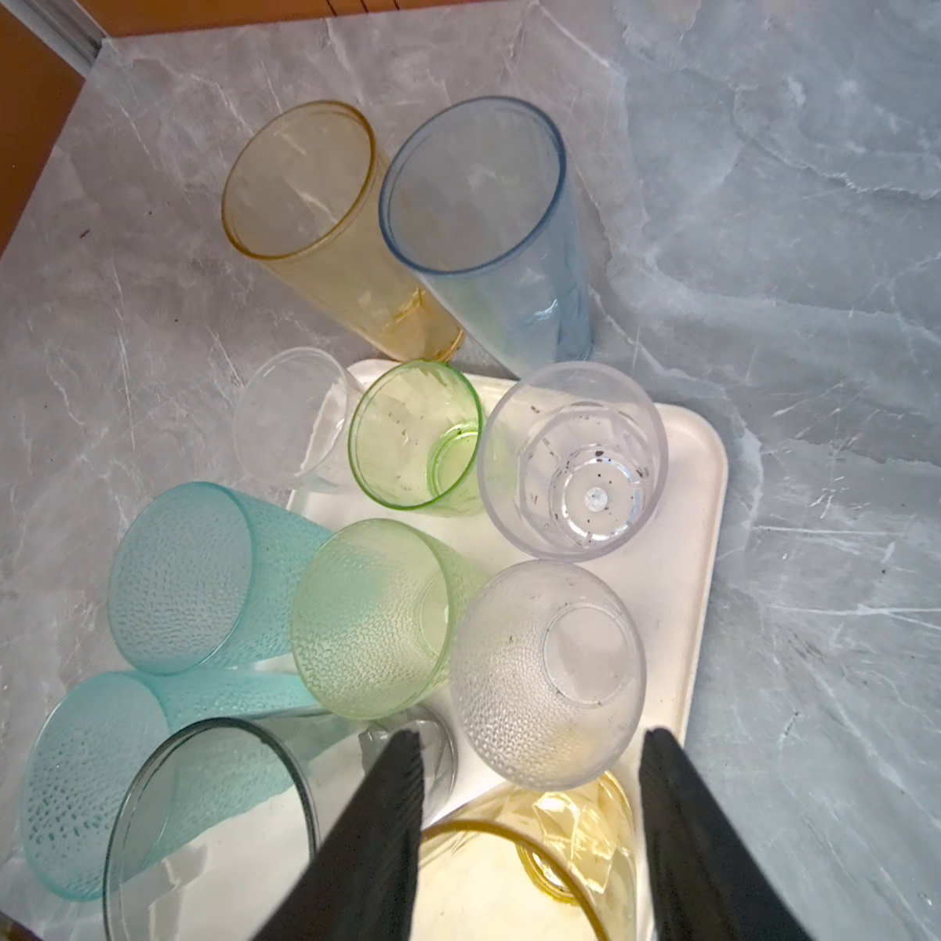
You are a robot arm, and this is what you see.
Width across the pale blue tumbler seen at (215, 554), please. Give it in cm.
8.7 centimeters
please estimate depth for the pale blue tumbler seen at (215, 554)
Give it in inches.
9.1 inches
